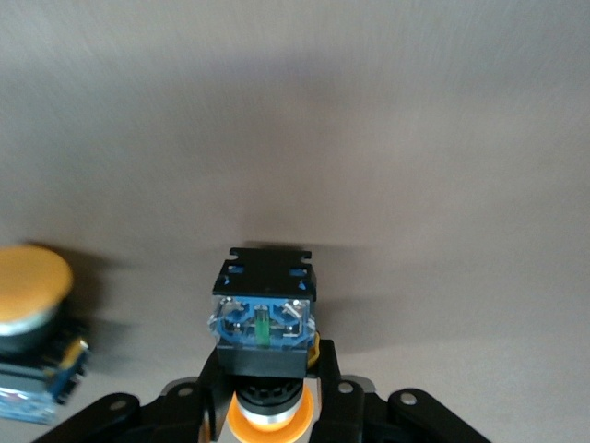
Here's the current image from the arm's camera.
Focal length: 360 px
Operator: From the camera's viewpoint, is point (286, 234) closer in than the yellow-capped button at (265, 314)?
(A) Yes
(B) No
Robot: B
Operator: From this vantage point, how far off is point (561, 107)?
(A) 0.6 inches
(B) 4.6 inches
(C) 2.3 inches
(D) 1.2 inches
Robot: B
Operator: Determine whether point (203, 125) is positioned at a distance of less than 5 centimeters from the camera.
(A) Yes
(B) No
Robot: B
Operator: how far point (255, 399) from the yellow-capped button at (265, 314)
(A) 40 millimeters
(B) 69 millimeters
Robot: A
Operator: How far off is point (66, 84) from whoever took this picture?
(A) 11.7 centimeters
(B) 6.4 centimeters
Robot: A
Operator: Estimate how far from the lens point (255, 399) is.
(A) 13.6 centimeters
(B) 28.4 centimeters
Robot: A
